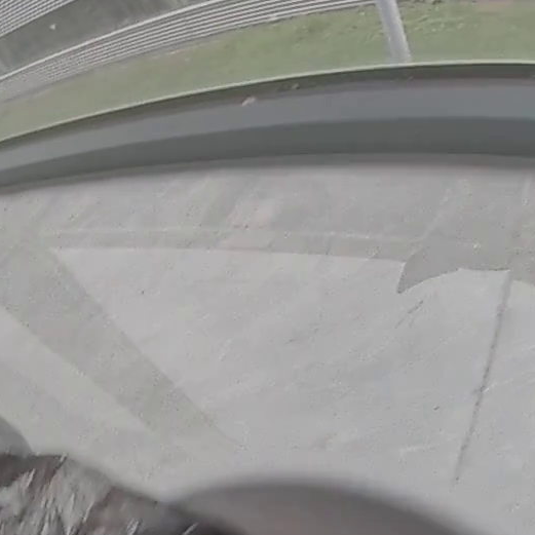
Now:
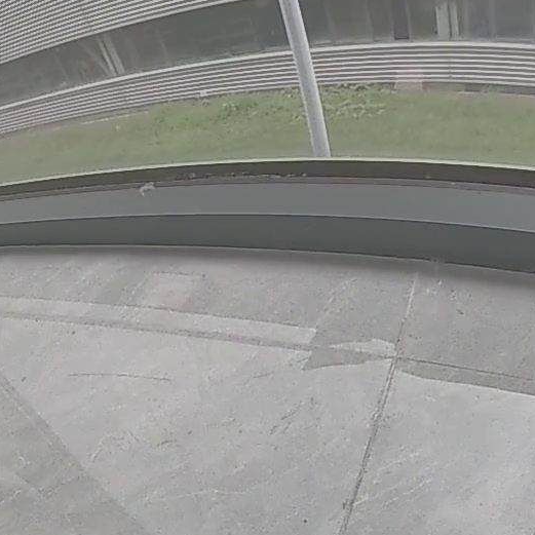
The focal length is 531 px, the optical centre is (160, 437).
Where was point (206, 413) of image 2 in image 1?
[330, 312]
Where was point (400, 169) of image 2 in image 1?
[503, 71]
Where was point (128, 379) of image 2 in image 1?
[248, 286]
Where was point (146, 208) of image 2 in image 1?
[249, 123]
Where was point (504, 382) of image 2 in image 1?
out of view
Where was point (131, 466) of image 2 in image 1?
[259, 367]
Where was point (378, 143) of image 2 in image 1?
[479, 45]
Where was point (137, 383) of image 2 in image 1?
[257, 289]
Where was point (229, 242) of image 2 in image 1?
[336, 151]
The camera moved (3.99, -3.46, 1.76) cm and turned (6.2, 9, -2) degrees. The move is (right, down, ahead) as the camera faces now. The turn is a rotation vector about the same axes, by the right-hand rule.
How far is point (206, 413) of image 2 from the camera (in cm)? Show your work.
In image 1: (330, 312)
Lens distortion: too large to triangulate
Depth by eye ≈ 46.5 cm
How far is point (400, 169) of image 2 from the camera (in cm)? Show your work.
In image 1: (503, 71)
Lens distortion: too large to triangulate
Depth by eye ≈ 47.4 cm
